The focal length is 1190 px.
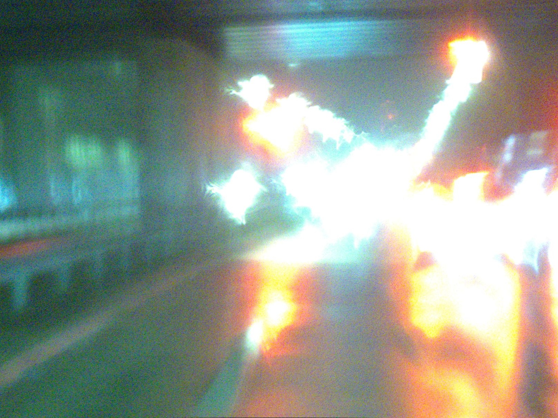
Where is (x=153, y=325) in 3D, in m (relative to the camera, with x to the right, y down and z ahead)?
(-1.39, 1.28, 13.17)

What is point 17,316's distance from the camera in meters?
13.0

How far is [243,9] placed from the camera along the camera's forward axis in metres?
24.2

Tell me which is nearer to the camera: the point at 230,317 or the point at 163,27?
the point at 230,317

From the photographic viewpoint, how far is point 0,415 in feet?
26.5

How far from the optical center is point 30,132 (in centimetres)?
6354

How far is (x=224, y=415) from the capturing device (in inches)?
325

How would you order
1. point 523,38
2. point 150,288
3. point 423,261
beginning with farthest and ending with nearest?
1. point 523,38
2. point 423,261
3. point 150,288

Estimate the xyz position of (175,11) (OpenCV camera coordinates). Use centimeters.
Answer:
(-213, -402, 2446)

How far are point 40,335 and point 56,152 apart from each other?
6259 cm

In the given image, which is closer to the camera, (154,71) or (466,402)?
(466,402)

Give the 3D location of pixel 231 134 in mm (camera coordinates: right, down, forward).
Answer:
(-1340, -2104, 33890)

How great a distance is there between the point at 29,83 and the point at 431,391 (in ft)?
235

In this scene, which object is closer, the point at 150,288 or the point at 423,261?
the point at 150,288

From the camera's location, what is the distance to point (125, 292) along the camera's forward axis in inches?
627

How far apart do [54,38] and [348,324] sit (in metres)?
17.9

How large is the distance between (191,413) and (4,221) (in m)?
22.9

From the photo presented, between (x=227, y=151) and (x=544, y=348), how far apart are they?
2127 cm

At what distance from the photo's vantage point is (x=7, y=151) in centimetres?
6330

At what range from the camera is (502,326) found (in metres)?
23.1

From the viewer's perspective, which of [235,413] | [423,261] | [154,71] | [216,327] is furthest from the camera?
[154,71]

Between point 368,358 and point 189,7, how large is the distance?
1403cm

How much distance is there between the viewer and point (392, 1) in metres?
23.6
